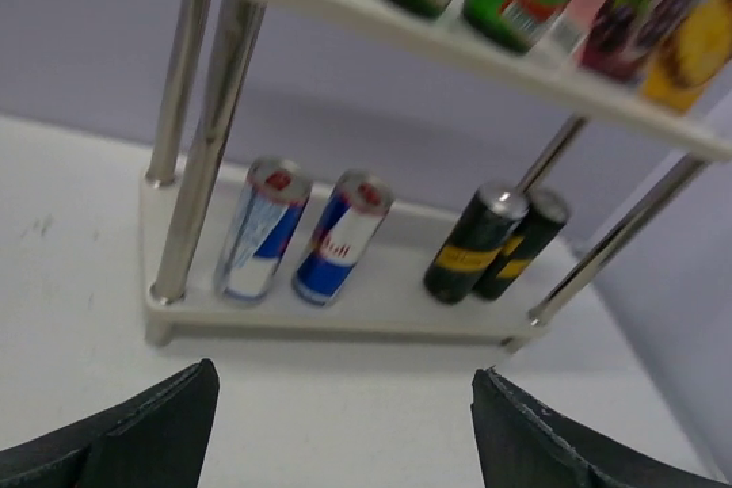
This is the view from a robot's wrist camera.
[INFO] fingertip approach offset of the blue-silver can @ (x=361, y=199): 0.28 m
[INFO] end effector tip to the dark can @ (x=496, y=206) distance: 0.42 m
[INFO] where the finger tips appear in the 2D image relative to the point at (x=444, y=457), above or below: above
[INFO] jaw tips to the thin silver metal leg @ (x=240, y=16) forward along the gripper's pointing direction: 0.24 m
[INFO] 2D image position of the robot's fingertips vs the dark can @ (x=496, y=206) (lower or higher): lower
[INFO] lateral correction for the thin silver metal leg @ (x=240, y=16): left: 0.07 m
